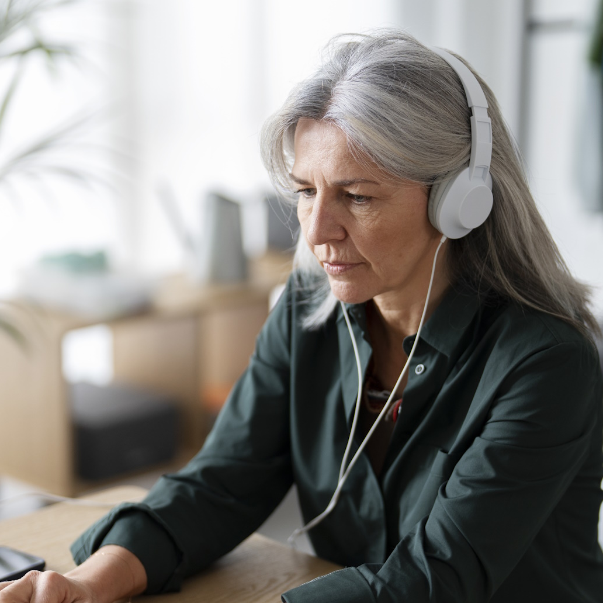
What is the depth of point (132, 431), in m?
3.350
